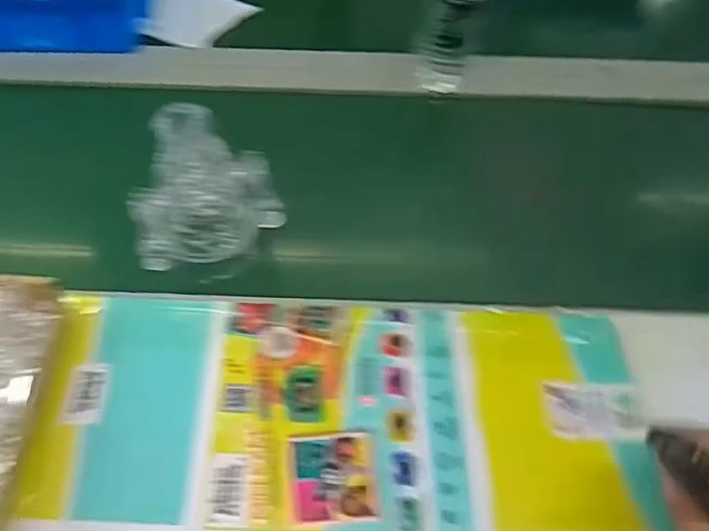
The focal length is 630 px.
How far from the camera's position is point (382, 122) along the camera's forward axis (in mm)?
944

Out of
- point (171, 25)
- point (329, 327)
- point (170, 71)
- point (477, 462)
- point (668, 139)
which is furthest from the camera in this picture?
point (668, 139)

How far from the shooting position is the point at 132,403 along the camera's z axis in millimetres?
480

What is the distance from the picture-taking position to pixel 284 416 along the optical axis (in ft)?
1.585

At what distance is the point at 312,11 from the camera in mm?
1396

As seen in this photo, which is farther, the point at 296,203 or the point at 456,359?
the point at 296,203

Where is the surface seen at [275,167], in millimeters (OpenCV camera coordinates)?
(-129, -159, 1001)

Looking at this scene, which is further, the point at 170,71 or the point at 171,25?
the point at 170,71

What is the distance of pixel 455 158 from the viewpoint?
0.890m

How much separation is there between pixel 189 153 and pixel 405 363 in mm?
286

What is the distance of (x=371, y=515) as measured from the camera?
45.3 cm

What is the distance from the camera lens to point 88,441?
0.462 metres

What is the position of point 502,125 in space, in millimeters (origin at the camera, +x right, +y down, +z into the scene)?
(197, -188, 844)

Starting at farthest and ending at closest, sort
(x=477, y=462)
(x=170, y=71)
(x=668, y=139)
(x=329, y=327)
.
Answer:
(x=668, y=139)
(x=170, y=71)
(x=329, y=327)
(x=477, y=462)

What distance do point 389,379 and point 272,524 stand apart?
0.455 ft

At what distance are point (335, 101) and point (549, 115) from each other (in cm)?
32.3

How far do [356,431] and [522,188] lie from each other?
481mm

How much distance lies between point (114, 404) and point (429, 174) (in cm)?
57.8

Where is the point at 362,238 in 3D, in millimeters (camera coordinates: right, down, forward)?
(11, -42, 968)

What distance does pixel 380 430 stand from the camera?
1.588 feet

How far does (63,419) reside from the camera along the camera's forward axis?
468 mm

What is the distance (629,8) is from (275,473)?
107.2cm

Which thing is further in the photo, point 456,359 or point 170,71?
point 170,71
